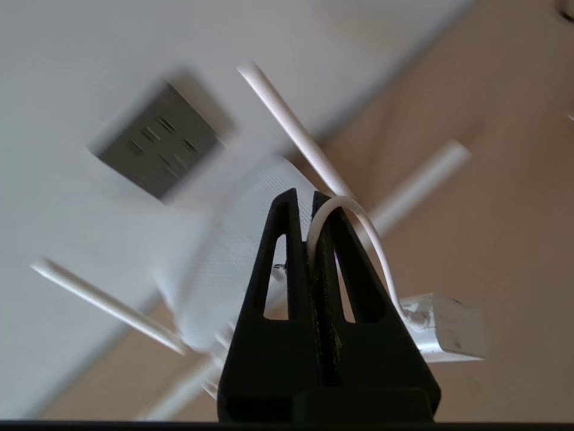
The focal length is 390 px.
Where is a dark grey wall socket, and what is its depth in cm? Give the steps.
Position in the image: (168, 139)
Endpoints: (127, 178), (195, 111)
Span in pixels = √((195 - 127)² + (178 - 111)²) = 95 px
Real span ≈ 8.6 cm
Depth = focal length · real span / span in pixels = 390 · 8.6 / 95 = 35.3 cm
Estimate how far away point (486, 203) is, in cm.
36.1
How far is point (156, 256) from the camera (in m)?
0.414
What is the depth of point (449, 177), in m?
0.390
